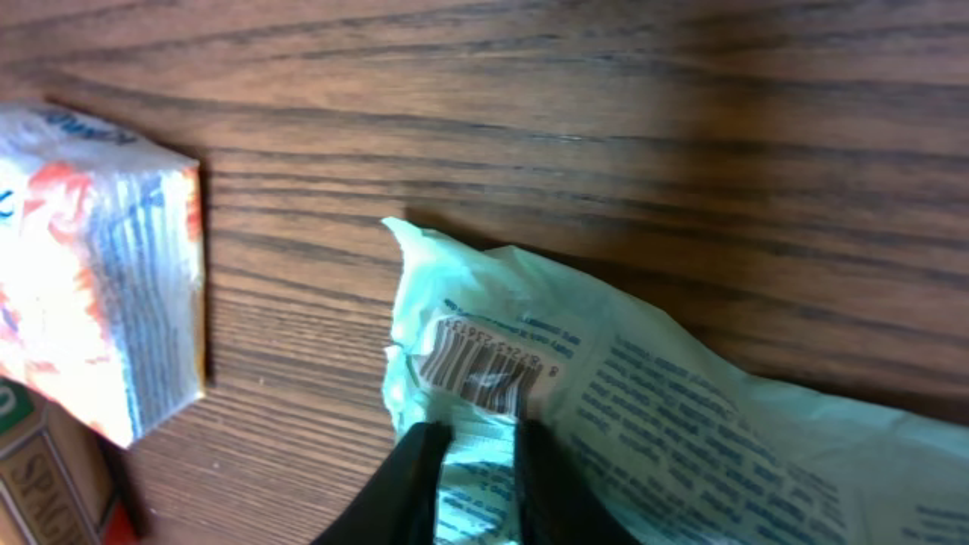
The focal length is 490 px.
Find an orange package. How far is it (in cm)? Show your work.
Pixel: (102, 342)
Edges: (102, 121), (102, 433)
Apparent size = 433 - 121 = 312 px
Real size ≈ 7.6 cm
Distance = focal length × real size / apparent size = 490 × 7.6 / 312 = 11.9 cm
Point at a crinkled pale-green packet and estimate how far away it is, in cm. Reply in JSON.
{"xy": [724, 456], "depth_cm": 8.0}
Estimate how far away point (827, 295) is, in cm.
8.3
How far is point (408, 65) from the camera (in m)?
0.091
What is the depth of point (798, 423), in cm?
8.7
